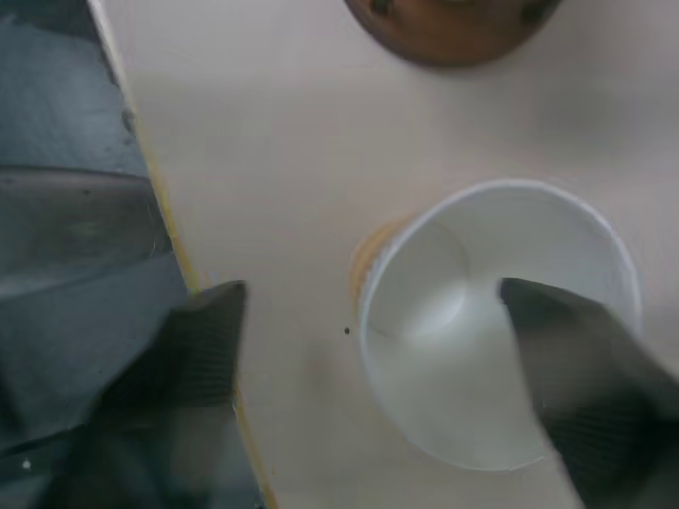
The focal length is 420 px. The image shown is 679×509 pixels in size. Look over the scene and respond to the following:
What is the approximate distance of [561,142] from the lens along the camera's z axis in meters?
0.195

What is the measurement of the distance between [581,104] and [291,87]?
136mm

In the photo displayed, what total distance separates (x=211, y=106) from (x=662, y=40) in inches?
8.42

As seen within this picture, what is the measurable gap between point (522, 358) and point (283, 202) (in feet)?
0.390

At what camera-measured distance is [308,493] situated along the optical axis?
0.653ft

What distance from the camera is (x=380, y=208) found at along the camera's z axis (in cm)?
18.8

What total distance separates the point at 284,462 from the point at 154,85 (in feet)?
0.578

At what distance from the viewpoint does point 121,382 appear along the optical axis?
0.210 feet

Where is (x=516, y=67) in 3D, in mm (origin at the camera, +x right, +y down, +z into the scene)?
(82, -85, 188)

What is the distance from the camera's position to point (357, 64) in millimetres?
179

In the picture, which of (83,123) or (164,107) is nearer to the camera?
(164,107)

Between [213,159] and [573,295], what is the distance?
144mm

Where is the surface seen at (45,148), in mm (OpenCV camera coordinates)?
(-588, -214, 840)

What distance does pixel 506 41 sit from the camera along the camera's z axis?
0.605 ft

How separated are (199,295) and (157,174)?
0.106 metres

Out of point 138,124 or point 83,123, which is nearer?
point 138,124

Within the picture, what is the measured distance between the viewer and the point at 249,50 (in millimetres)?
173

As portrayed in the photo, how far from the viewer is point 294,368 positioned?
0.624ft

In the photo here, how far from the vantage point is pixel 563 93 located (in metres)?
0.193

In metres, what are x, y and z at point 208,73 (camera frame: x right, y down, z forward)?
(-0.052, -0.075, 0.172)

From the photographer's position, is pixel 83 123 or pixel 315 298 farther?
pixel 83 123
